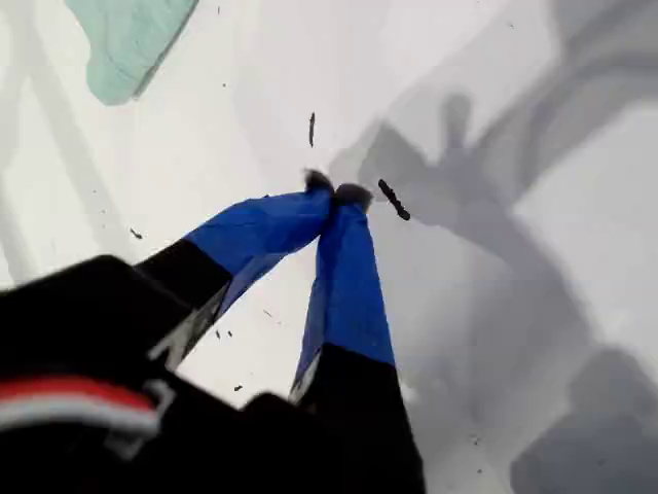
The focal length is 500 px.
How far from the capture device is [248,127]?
0.242 metres

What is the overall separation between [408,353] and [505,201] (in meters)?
0.081

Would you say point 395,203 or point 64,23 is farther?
point 64,23

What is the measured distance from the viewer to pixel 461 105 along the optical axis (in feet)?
0.587

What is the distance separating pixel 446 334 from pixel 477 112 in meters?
0.089

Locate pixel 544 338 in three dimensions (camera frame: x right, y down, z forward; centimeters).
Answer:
(7.9, 3.3, 18.4)

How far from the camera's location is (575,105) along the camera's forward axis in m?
0.159

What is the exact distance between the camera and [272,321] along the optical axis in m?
0.267

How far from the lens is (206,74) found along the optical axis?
0.820 feet

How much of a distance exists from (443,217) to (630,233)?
0.062 metres

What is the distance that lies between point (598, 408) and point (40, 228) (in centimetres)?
41.5

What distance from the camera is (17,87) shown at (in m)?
0.379

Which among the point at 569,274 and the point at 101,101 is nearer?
the point at 569,274

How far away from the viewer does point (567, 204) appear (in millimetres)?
167

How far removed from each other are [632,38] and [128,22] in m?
0.226

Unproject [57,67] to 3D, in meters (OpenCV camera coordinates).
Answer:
(-0.178, -0.119, 0.336)

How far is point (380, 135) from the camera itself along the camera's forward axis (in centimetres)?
20.0

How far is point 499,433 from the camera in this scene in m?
0.206

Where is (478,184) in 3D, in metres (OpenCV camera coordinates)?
(0.055, -0.023, 0.183)

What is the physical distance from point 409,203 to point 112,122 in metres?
0.202
